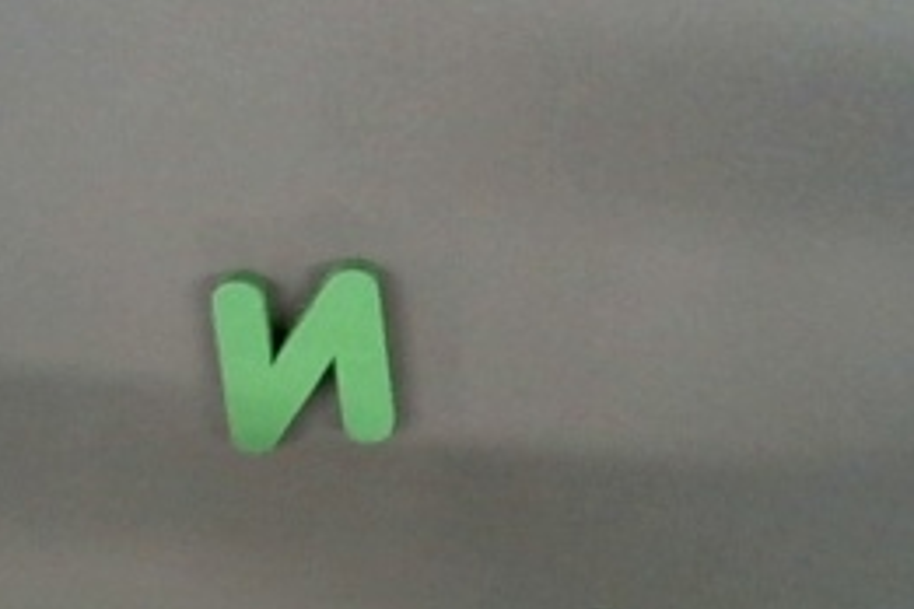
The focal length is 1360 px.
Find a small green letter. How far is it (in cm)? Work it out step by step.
Pixel: (341, 337)
Opposite edges: (221, 369), (388, 350)
Apparent size = √((388 - 221)² + (369 - 350)²) = 168 px
True size ≈ 3.0 cm
Depth = focal length × true size / apparent size = 1360 × 3.0 / 168 = 24.3 cm
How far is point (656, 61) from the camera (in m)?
0.234
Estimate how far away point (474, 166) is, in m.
0.239
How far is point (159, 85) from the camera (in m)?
0.242
